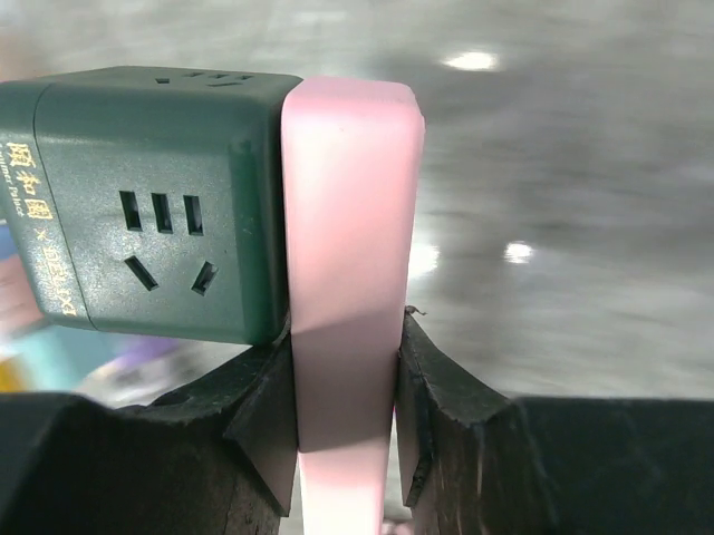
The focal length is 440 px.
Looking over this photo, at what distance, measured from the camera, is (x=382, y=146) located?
83 mm

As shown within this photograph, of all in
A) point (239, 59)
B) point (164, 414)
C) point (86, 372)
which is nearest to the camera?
point (164, 414)

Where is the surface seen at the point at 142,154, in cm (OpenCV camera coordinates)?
(-4.2, -2.1, 8.1)

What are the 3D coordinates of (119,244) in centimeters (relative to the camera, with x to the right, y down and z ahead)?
(-5.1, -0.4, 9.0)

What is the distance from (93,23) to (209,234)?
25.5 centimetres

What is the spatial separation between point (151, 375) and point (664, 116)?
12.97 inches

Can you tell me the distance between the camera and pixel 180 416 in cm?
6.0

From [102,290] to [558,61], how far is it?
0.16m

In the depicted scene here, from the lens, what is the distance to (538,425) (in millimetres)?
34

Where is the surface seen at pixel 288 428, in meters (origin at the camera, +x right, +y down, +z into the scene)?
(-0.021, 0.044, 0.118)

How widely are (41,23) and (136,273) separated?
29.4cm

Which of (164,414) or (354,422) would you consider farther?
(354,422)

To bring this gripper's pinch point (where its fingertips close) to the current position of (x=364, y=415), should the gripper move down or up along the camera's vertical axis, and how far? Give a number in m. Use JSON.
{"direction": "down", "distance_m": 0.022}

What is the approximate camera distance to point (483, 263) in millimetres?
193

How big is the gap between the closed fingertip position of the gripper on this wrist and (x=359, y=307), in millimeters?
50

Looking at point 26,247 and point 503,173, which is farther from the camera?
point 503,173

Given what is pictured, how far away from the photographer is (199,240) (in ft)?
0.29

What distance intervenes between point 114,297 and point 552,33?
15.7cm

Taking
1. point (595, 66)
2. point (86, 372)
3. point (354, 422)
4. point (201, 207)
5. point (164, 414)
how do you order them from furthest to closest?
point (86, 372), point (595, 66), point (354, 422), point (201, 207), point (164, 414)

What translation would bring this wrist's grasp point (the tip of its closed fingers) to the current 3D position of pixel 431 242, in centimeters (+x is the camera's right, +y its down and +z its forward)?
(3.5, -2.9, 5.3)

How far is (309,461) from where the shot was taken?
12.8 centimetres

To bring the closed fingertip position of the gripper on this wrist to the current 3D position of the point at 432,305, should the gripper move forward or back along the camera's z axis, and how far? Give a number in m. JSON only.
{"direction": "forward", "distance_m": 0.065}

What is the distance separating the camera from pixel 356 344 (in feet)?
0.35

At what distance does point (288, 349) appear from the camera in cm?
11.4

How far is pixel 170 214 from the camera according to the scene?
0.284ft

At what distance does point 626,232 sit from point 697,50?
0.06 meters
